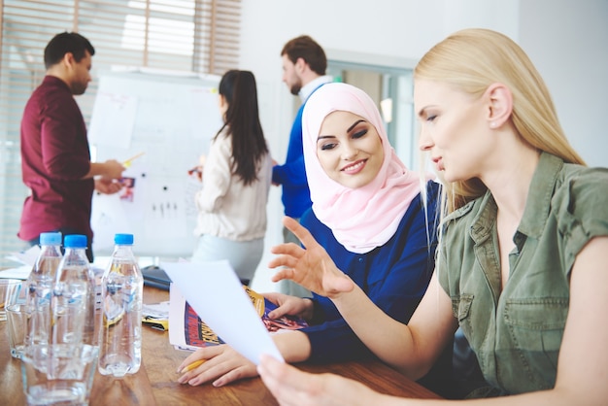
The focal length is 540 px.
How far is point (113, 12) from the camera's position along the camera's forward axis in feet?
12.1

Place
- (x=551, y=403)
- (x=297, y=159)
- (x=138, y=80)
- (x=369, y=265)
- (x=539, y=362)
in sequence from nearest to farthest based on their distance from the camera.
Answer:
1. (x=551, y=403)
2. (x=539, y=362)
3. (x=369, y=265)
4. (x=297, y=159)
5. (x=138, y=80)

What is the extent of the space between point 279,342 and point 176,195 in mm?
2592

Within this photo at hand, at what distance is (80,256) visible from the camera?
102 centimetres

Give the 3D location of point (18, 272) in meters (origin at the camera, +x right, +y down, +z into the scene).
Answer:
(-0.92, 0.22, 1.76)

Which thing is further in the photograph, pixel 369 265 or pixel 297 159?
pixel 297 159

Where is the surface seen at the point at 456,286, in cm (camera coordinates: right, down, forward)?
(30, 17, 108)

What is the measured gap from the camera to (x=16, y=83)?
11.5ft

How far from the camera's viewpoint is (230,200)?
2838 mm

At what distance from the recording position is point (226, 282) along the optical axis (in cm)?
72

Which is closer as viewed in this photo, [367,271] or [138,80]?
[367,271]

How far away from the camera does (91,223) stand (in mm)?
3295

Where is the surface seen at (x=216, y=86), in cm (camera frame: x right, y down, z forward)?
(-59, -77, 362)

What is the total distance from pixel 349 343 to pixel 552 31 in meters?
3.54

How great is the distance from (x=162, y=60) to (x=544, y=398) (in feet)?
11.6

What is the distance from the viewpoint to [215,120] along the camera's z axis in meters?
3.57

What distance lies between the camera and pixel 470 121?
3.04 ft

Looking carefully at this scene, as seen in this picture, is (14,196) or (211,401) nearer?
(211,401)

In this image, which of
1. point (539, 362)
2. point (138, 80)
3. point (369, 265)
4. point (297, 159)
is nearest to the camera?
point (539, 362)

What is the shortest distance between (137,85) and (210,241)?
1.26m

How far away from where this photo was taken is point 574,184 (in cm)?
84

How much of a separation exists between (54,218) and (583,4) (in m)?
3.73

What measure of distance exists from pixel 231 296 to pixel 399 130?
161 inches
